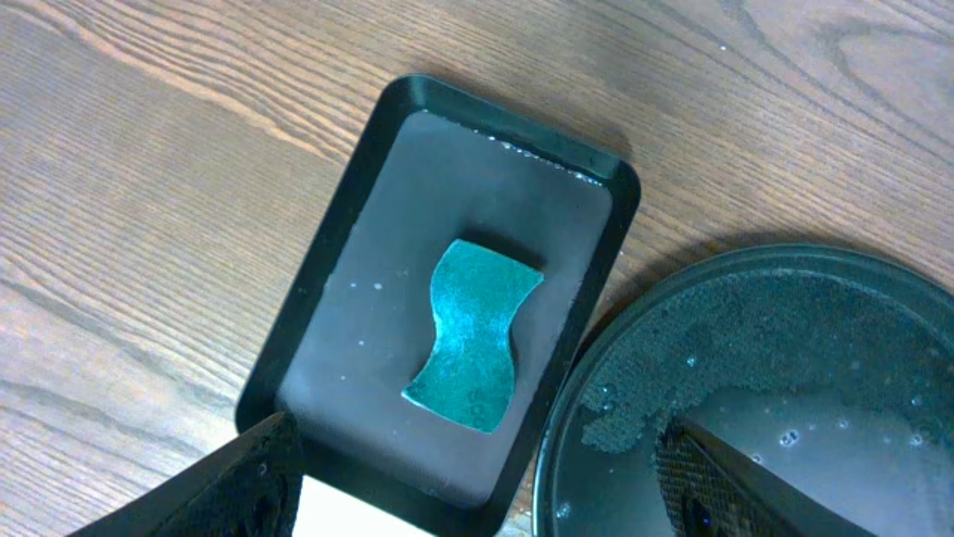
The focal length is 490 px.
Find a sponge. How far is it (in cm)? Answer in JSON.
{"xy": [482, 282], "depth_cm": 32.5}
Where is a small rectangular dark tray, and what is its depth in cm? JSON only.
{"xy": [462, 172], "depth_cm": 36.1}
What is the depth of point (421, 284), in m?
0.35
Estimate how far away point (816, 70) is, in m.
0.37
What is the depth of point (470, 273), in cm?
32.5
